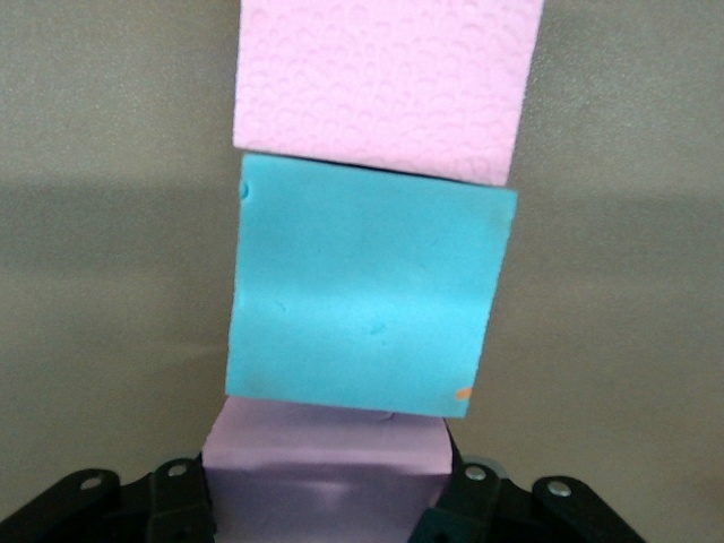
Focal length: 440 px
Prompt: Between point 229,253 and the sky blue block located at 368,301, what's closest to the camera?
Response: The sky blue block located at 368,301

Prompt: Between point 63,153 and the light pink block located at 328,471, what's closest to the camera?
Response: The light pink block located at 328,471

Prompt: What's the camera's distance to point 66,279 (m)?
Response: ~0.153 m

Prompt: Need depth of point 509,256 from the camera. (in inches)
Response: ~6.2 in

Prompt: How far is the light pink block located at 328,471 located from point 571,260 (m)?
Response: ~0.113 m

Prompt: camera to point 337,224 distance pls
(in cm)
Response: ~9.7 cm

